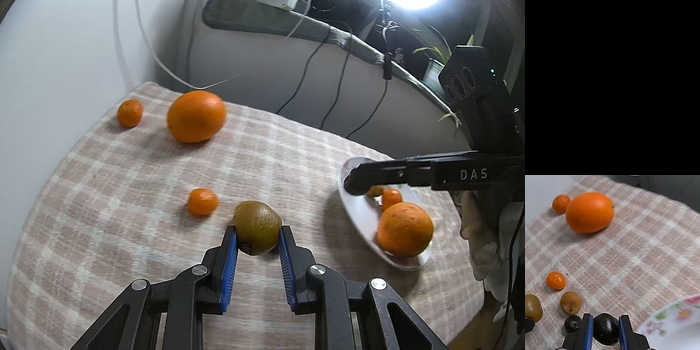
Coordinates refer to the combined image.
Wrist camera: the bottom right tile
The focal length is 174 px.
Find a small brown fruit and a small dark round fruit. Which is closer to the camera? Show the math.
Small brown fruit: pixel (571, 302), depth ≈ 20.4 cm
Small dark round fruit: pixel (606, 329), depth ≈ 11.5 cm
Compare the depths: 11.5 < 20.4
Answer: small dark round fruit
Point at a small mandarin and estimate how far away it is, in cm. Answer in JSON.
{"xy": [561, 204], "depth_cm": 31.2}
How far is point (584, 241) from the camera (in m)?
0.272
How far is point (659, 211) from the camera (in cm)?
24.7
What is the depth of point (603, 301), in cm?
21.3
